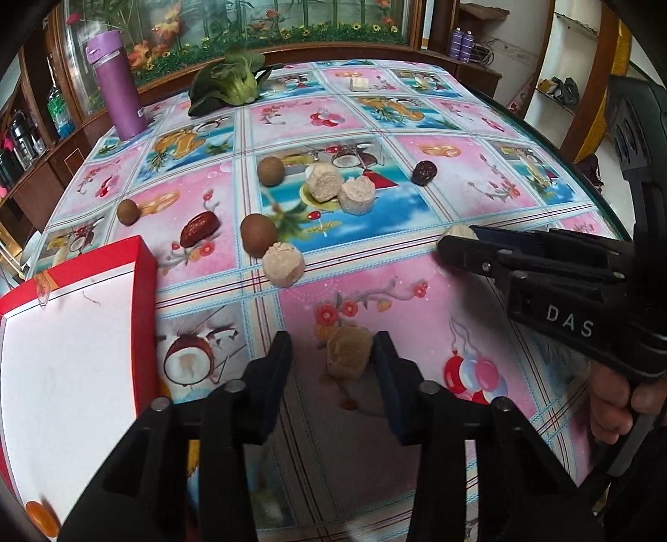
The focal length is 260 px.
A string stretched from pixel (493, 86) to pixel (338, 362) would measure 184 cm.
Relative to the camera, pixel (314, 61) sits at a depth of 41 cm.
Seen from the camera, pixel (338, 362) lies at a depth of 11 cm.
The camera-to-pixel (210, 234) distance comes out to 17 cm.
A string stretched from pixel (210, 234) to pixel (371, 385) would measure 14 cm.
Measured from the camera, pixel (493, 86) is 104 cm away.
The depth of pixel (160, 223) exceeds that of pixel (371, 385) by 6 cm.
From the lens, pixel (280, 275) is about 14 cm away.
